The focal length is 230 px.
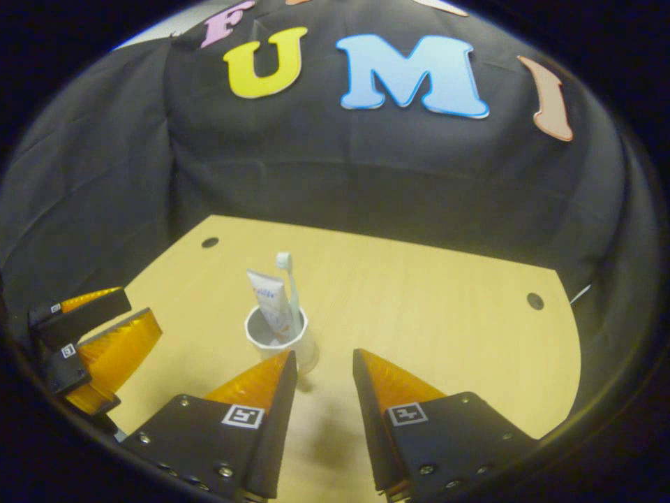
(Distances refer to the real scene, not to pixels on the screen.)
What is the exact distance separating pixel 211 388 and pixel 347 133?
2.134ft

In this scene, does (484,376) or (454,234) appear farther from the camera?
(454,234)

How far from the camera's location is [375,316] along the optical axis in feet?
1.225

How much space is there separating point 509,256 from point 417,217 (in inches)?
12.15

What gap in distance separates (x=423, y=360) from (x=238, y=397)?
0.306 meters

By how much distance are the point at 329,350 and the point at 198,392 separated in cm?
23.4

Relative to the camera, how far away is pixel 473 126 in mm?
347

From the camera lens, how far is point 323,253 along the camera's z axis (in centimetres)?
52.0

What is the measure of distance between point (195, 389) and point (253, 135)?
0.705m

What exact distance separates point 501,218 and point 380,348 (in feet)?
1.523

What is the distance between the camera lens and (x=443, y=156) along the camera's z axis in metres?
0.426

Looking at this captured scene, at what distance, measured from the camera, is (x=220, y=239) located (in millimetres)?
579

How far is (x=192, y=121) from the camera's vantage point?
21.20 inches

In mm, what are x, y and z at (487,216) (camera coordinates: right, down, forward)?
(387, -101, 467)

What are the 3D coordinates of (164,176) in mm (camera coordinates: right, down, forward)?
(-705, -365, 684)

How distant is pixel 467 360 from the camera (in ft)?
0.917

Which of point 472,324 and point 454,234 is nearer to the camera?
point 472,324

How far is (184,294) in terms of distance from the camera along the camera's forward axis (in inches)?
16.00

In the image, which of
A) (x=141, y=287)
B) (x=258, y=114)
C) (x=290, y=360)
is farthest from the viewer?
(x=258, y=114)

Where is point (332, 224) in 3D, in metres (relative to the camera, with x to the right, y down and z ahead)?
(-0.007, -0.089, 0.653)

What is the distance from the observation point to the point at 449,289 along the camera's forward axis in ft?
1.353

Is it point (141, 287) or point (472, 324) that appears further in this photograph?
point (141, 287)

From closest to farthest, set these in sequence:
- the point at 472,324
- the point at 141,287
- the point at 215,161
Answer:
the point at 472,324 < the point at 141,287 < the point at 215,161
